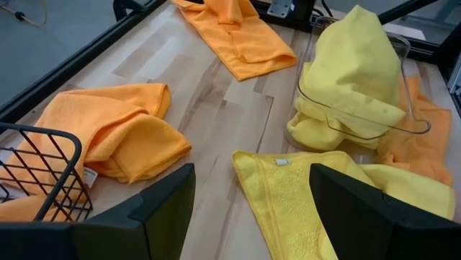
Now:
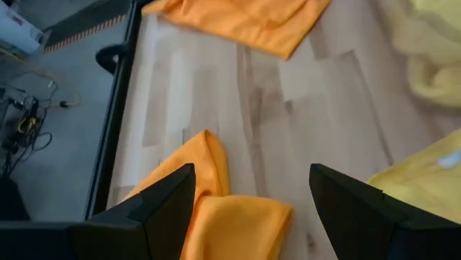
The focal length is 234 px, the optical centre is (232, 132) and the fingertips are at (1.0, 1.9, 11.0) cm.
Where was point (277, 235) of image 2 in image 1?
[174, 155]
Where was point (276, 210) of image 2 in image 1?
[181, 141]
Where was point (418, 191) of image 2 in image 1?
[259, 164]
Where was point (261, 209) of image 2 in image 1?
[173, 136]
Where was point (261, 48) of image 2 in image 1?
[228, 67]
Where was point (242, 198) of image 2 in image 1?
[166, 125]
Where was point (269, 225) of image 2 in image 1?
[172, 146]
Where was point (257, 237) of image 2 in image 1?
[160, 149]
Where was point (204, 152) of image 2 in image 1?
[158, 94]
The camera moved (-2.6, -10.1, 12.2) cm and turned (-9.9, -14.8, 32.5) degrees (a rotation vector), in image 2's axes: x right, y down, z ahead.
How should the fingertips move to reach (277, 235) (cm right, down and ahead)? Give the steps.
Match in image 1: (174, 155)
Lens distortion: small
Corrected for the turn = (174, 155) rotated by (9.9, 14.8, -32.5) degrees = (242, 126)
Disparity in y = 126 - 235 = -109 px
Pixels from centre = 126 - 132 = -6 px
Depth = (focal length · move down - pixels from centre · move ahead) / disparity = (234 · (-10.1) - (-6) · 12.2) / (-109) = (-2363.4 - (-73.2)) / (-109) = -2290.2 / (-109) = 21.0 cm
Right of the camera ≈ 4.1 cm
Down from the camera ≈ 9.4 cm
From the fingertips = (right, down, depth) - fingertips = (4.1, 9.4, 21.0) - (1.0, 1.9, 11.0) = (3.1, 7.5, 10.0) cm
Between the fingers? no
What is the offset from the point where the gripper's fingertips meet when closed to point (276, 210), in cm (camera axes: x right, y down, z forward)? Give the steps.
Match in image 1: (181, 141)
Lens distortion: small
Corrected for the turn = (181, 141) rotated by (9.9, 14.8, -32.5) degrees = (241, 112)
Disparity in y = 112 - 210 = -98 px
Pixels from centre = 112 - 132 = -20 px
Depth = (focal length · move down - pixels from centre · move ahead) / disparity = (234 · (-10.1) - (-20) · 12.2) / (-98) = (-2363.4 - (-244)) / (-98) = -2119.4 / (-98) = 21.6 cm
Right of the camera = (x - centre x) · depth / focal length = (276 - 232) · 21.6 / 234 = 4.1 cm
Down from the camera = (y - centre y) · depth / focal length = (210 - 132) · 21.6 / 234 = 7.2 cm
From the fingertips = (right, down, depth) - fingertips = (4.1, 7.2, 21.6) - (1.0, 1.9, 11.0) = (3.1, 5.3, 10.6) cm
Between the fingers? no
